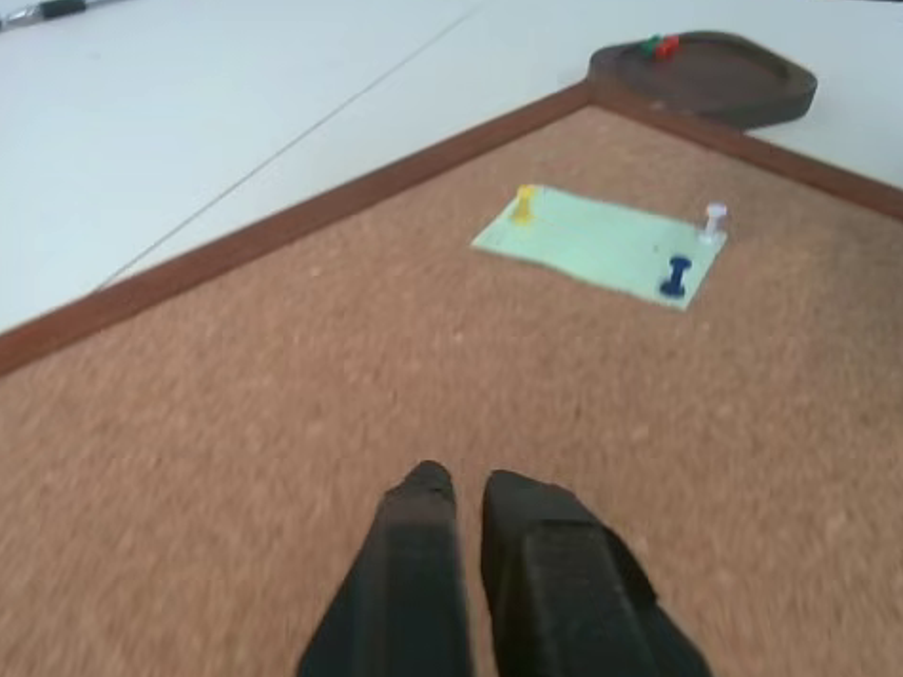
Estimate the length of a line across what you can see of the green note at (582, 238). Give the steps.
True size ≈ 7.5 cm
Endpoints: (498, 215), (706, 272)
Size in pixels = sqrt((706 - 498)^2 + (272 - 215)^2) = 216 px
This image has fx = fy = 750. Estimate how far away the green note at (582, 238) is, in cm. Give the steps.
Depth = focal length * true size / size in pixels = 750 * 7.5 / 216 = 26.0 cm
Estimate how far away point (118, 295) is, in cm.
24.2
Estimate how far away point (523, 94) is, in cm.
37.6
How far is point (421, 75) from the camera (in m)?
0.397
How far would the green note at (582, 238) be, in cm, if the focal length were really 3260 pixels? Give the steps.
Depth = focal length * true size / size in pixels = 3260 * 7.5 / 216 = 113.2 cm
